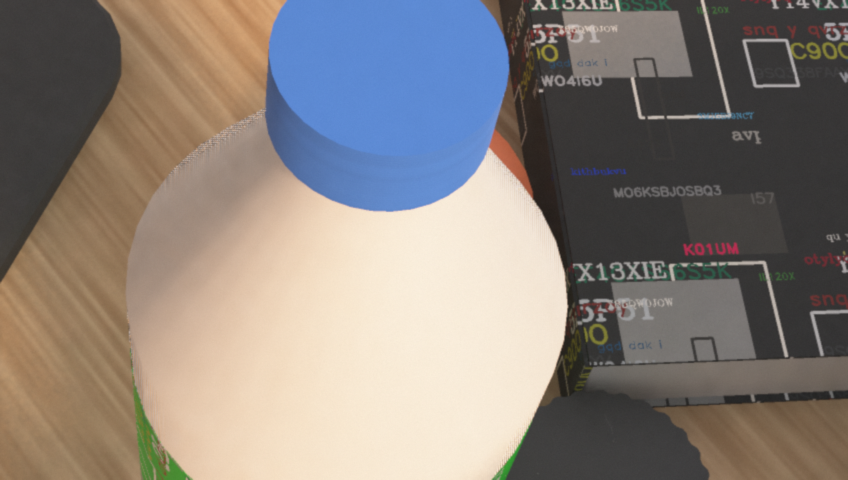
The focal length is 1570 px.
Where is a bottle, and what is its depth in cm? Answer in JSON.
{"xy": [348, 265], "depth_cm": 20.9}
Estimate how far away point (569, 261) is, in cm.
38.4
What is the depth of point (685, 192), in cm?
39.7
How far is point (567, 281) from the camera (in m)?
0.384
